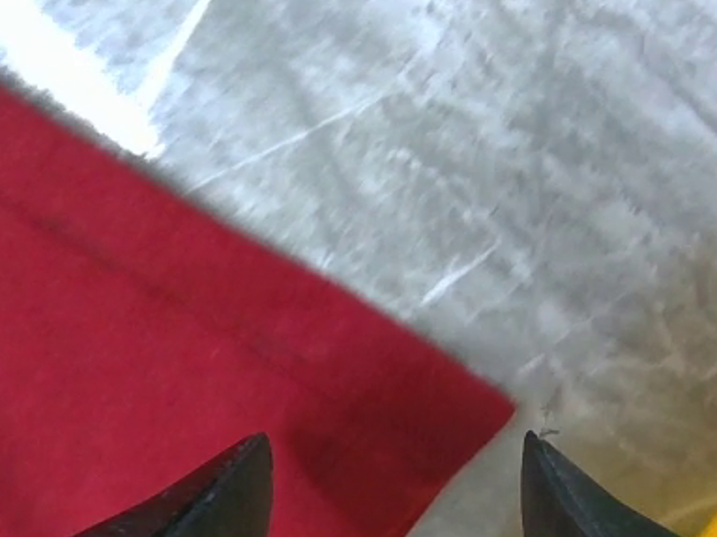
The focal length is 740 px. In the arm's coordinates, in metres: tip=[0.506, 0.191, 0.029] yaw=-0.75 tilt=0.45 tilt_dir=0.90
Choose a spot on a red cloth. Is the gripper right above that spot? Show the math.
Red cloth: pixel (40, 337)
Spot straight below the gripper: (397, 426)
Error right in the image ≈ -0.075 m
Error up in the image ≈ 0.020 m
Image right, in the arm's axes = (cos(yaw), sin(yaw)) = (cos(-0.75), sin(-0.75)) = (0.732, -0.682)
Image up, in the arm's axes = (-sin(yaw), cos(yaw)) = (0.682, 0.732)
Move = error right × image right + error up × image up = -0.075 × (0.732, -0.682) + 0.020 × (0.682, 0.732) = (-0.041, 0.066) m
New position = tip + move = (0.506, 0.191) + (-0.041, 0.066) = (0.465, 0.257) m
Distance to move = √((-0.041)² + 0.066²) = 0.078 m
Lined up (within 0.02 m)? 0.078 ≥ 0.02, so no
